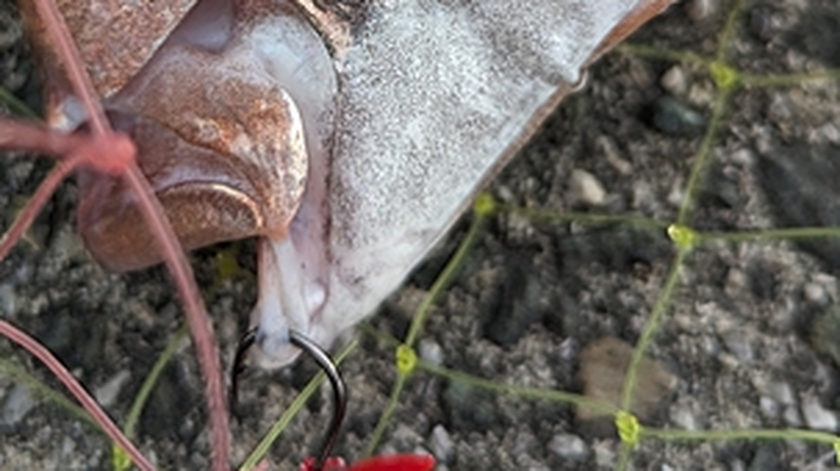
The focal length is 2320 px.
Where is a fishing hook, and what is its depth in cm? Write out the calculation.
Pixel: (322, 364)
Opposite edges: (245, 336), (342, 422)
Apparent size = √((342 − 245)² + (422 − 336)²) = 130 px
Real size ≈ 1.5 cm
Depth = focal length × real size ÷ apparent size = 2320 × 1.5 ÷ 130 = 26.8 cm
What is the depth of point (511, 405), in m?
0.303
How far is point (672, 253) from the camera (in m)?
0.307
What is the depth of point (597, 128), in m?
0.315
